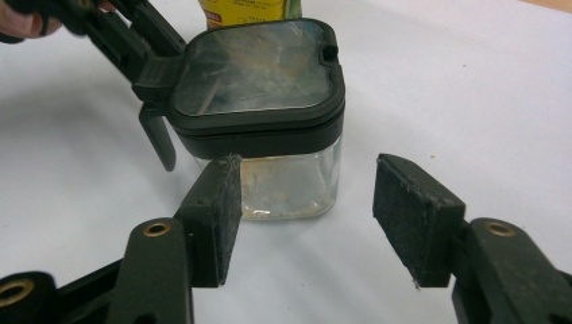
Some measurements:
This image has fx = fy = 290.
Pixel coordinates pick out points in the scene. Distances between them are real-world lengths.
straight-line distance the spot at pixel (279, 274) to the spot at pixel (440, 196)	110 millimetres.
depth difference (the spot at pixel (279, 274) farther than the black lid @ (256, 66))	29 millimetres.
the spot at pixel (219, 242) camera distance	70 millimetres.
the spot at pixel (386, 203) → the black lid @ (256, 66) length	81 millimetres.
